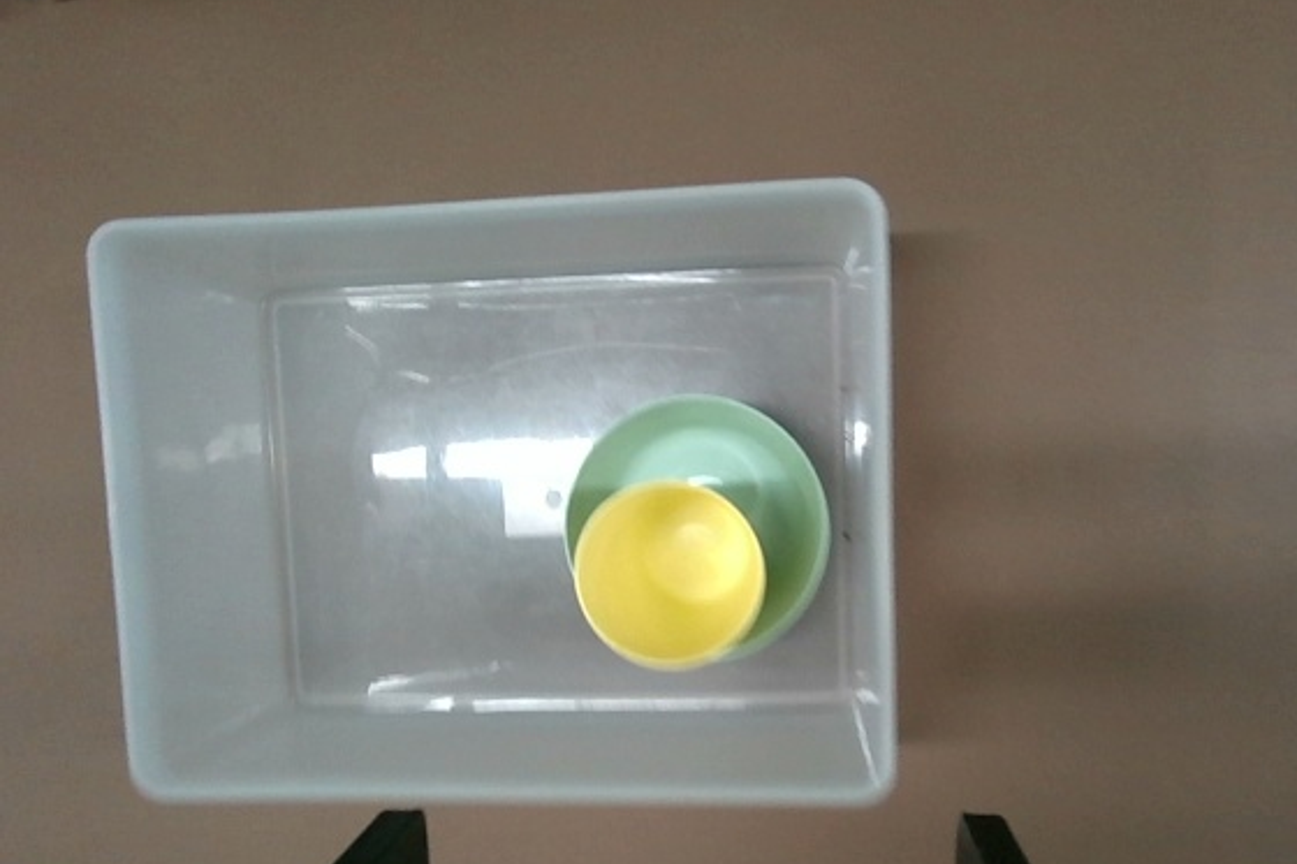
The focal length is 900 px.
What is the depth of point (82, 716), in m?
0.48
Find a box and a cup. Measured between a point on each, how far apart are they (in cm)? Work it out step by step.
Box: pixel (186, 543), depth: about 40.5 cm
Cup: pixel (670, 573), depth: about 38.8 cm
Difference across the image: about 22.2 cm
Depth difference = 40.5 - 38.8 = 1.7 cm
Straight-line distance = sqrt(difference across the image^2 + depth difference^2) = sqrt(22.2^2 + 1.7^2) = 22.3 cm
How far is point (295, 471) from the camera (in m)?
0.46
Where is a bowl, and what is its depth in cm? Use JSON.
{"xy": [783, 485], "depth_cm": 41.2}
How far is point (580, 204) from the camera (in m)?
0.34
